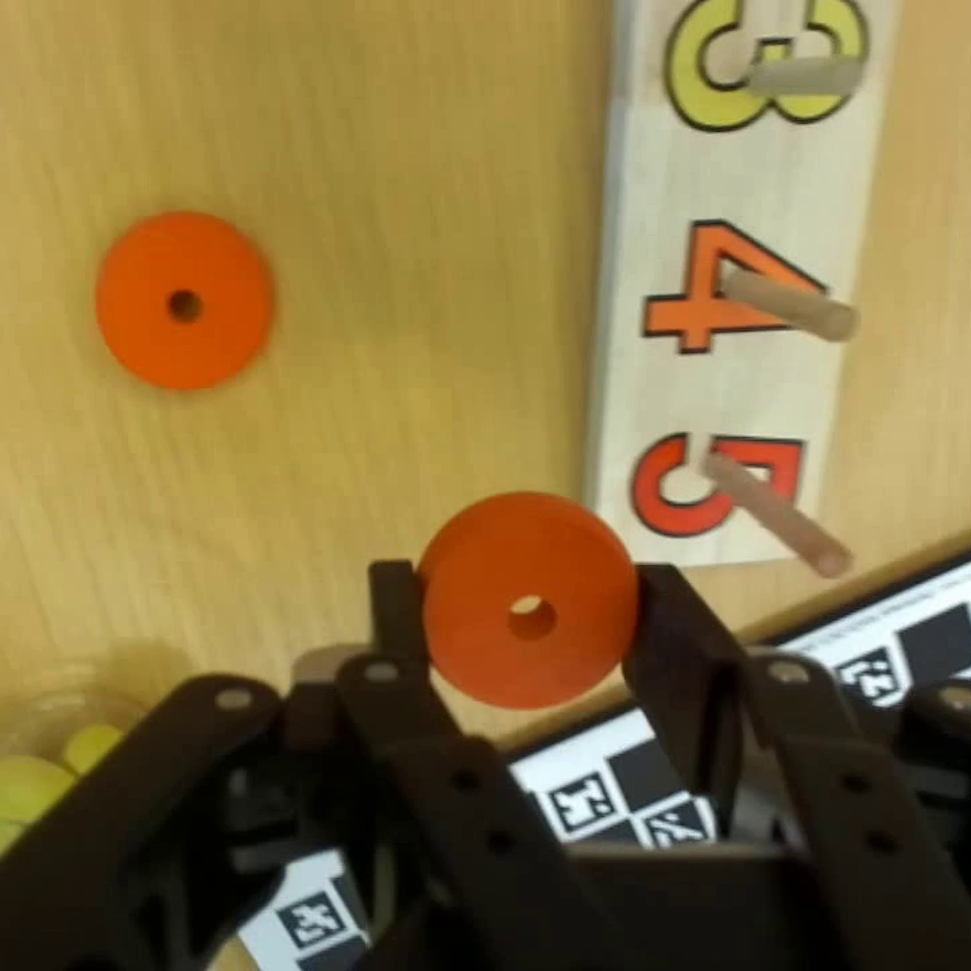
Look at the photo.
Question: Judging by the image, how wide do you think the orange disc @ <185, 278> is?
Answer: 3.6 centimetres.

Question: Please tell me the depth of the numbered peg board @ <737, 190> as seen from the camera.
Answer: 20.5 centimetres.

Question: Range to the orange disc @ <185, 278>?
Answer: 20.4 centimetres.

